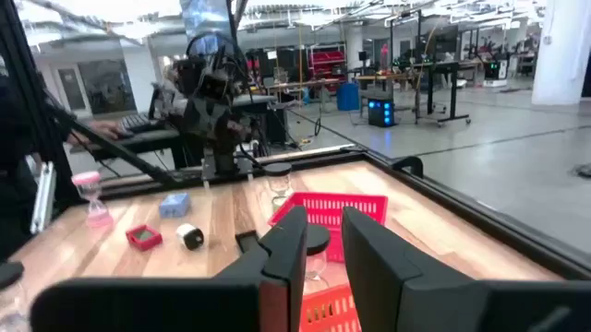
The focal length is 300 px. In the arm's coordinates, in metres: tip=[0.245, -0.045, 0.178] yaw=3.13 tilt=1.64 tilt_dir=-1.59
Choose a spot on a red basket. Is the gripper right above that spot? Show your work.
Red basket: pixel (325, 204)
Spot straight below the gripper: below the picture
Error right in the picture ≈ 0.022 m
Error up in the picture ≈ 0.349 m
Picture right, in the arm's axes = (cos(yaw), sin(yaw)) = (cos(3.13), sin(3.13)) = (-1.000, 0.012)
Picture up, in the arm's axes = (-sin(yaw), cos(yaw)) = (-0.012, -1.000)
Move = error right · picture right + error up · picture up = 0.022 · (-1.000, 0.012) + 0.349 · (-0.012, -1.000) = (-0.026, -0.349) m
Target = tip + move = (0.245, -0.045) + (-0.026, -0.349) = (0.219, -0.394) m
Distance to move = √((-0.026)² + (-0.349)²) = 0.350 m
Lined up (within 0.02 m)? 0.350 ≥ 0.02, so no
